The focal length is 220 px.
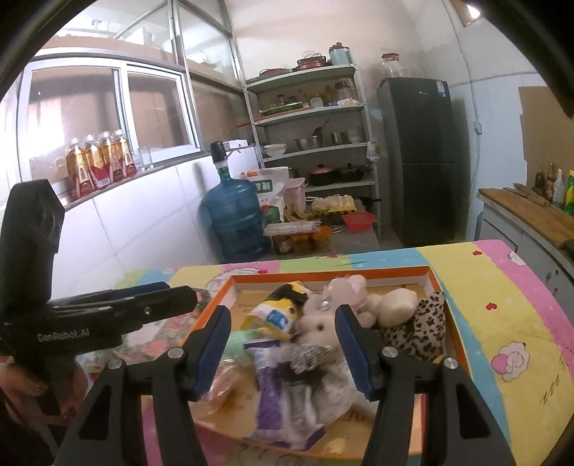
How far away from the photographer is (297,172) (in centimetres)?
205.0

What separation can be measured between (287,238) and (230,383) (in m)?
0.885

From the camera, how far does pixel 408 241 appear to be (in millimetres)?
1749

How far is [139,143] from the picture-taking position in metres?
0.722

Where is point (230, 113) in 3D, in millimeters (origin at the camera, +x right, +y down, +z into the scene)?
(-489, -1245, 1682)

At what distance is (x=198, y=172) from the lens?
3.261 feet

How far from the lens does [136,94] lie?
652 millimetres

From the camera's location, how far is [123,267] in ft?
1.824

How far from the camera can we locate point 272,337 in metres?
0.210

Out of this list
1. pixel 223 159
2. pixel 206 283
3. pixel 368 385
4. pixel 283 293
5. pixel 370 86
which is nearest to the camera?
pixel 368 385

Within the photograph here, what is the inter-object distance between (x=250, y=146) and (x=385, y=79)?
129.0 cm

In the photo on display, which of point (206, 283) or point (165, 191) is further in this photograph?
point (165, 191)

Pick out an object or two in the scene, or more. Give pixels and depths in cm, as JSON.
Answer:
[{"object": "leopard-print cloth", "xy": [427, 323], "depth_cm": 16.8}, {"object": "yellow snack bag", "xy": [280, 308], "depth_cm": 23.0}, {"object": "orange-rimmed box", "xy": [323, 274], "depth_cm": 30.0}]

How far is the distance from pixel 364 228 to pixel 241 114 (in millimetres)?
1702

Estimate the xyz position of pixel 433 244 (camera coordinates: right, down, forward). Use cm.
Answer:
(138.5, -5.4, 170.8)

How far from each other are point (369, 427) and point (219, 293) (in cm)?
26.1

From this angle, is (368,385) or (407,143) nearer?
(368,385)

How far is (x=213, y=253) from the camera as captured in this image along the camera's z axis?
1.085 metres
